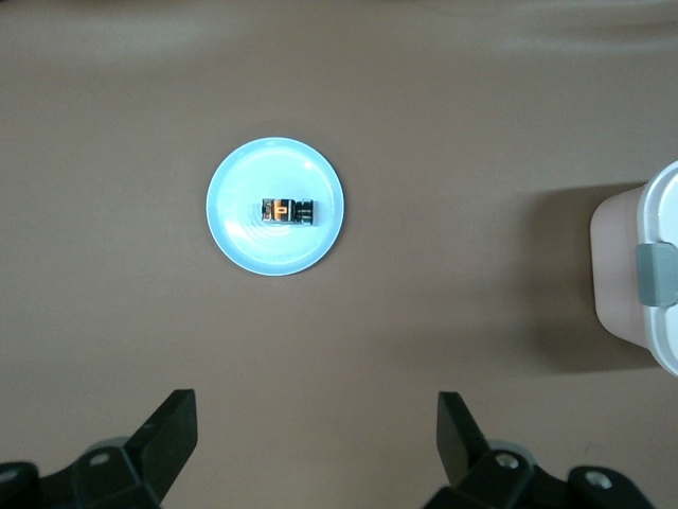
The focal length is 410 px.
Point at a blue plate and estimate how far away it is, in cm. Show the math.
Location: (269, 167)
Endpoints: (275, 138), (275, 275)
Apparent size = 275 - 138 = 137 px
True size ≈ 18.4 cm
Distance = focal length × true size / apparent size = 410 × 18.4 / 137 = 55.1 cm
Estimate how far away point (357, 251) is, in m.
0.570
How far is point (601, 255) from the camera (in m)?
0.532
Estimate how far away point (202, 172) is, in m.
0.568
